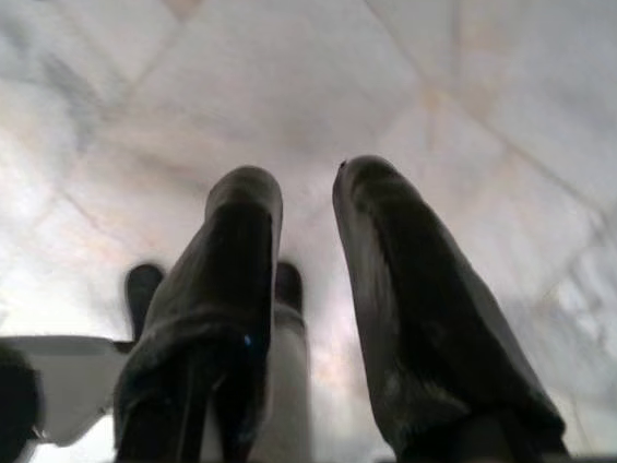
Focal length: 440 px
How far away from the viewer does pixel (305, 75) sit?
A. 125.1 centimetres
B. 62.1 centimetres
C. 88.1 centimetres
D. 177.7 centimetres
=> B
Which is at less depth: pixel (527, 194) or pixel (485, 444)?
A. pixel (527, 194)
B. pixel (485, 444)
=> B
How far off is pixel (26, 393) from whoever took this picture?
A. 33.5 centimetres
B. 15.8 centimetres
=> A
